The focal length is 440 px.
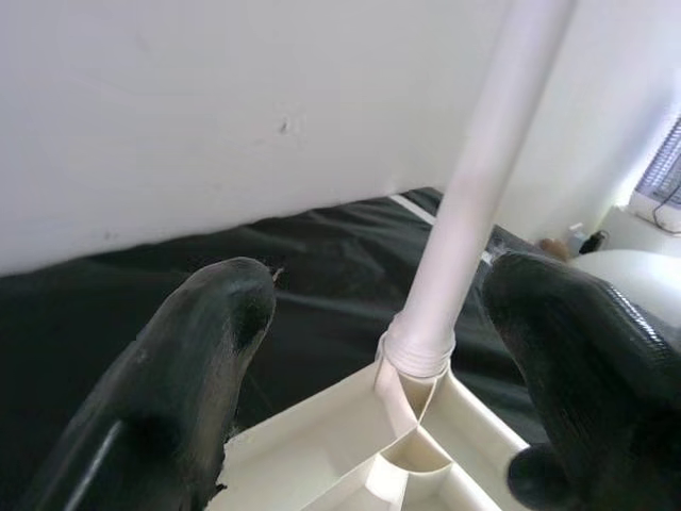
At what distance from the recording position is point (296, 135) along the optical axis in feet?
1.783

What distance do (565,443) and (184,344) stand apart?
0.063 meters

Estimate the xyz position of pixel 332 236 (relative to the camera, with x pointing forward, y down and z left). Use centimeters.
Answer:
(56.5, -2.2, 1.6)

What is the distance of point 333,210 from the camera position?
649 mm

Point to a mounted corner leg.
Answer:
[469, 213]

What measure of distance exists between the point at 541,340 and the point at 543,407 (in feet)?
0.040

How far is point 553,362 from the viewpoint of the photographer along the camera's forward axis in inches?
2.87

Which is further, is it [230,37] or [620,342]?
[230,37]

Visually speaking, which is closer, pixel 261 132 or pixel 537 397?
pixel 537 397

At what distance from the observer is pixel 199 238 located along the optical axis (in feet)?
1.624

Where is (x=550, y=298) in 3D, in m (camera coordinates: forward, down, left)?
(0.075, 0.008, -0.036)

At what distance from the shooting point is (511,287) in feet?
0.289

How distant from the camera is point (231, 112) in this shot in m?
0.466

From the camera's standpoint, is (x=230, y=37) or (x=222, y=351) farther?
(x=230, y=37)

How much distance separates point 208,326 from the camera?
0.227 ft

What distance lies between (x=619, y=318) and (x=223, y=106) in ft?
1.502

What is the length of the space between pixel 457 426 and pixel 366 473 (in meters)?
0.087

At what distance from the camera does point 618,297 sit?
0.071 meters
